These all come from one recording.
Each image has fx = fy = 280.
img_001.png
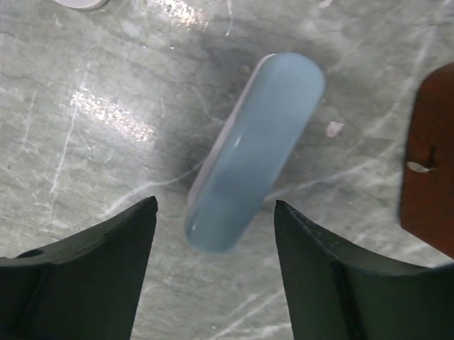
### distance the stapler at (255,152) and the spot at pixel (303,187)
About 70 millimeters.

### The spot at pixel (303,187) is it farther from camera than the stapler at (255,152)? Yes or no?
yes

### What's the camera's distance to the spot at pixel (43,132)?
Its depth is about 163 millimeters.

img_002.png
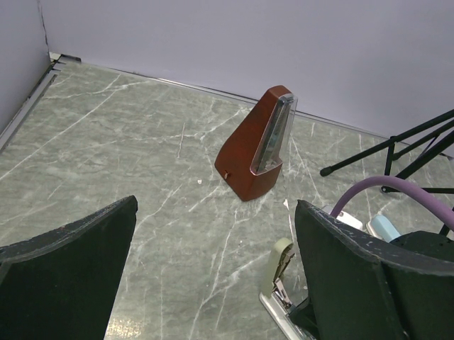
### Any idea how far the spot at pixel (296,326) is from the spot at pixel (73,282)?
Approximately 400 millimeters.

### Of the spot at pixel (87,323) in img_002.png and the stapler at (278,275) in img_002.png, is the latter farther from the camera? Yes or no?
yes

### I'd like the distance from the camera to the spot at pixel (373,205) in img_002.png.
About 624 millimeters from the camera.

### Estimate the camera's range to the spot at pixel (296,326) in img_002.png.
The camera is 406 millimeters from the spot at pixel (296,326) in img_002.png.

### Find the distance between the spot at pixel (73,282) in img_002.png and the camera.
90 millimeters, roughly.

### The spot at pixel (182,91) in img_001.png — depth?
I'd estimate 156 millimeters.

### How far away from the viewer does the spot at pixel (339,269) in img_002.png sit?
Close to 89 millimeters.

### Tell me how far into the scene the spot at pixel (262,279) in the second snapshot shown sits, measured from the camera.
Estimated at 440 millimeters.

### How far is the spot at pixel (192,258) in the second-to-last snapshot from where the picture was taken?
About 205 millimeters.

